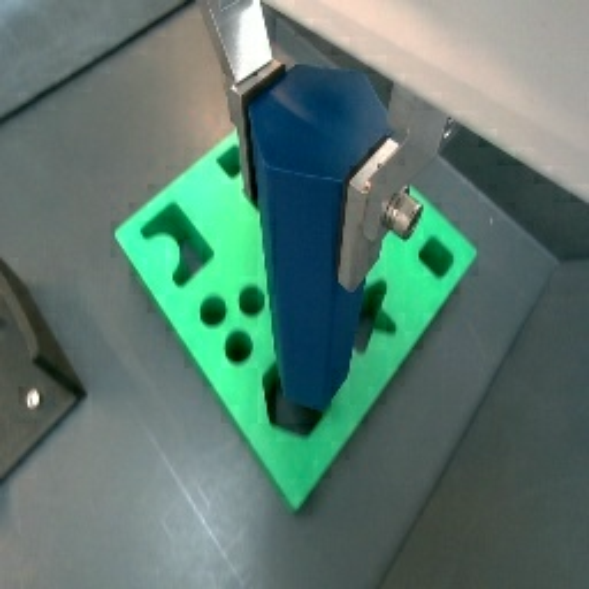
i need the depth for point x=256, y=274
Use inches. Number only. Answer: 11.9
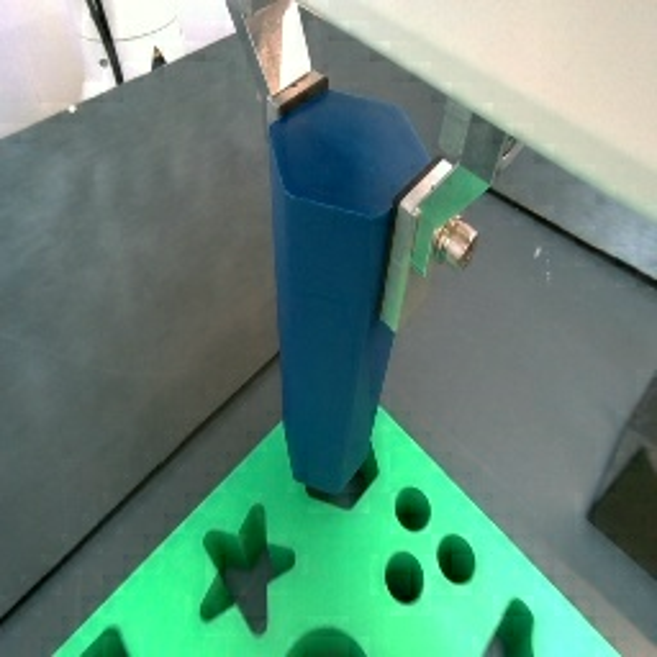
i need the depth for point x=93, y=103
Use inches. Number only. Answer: 11.7
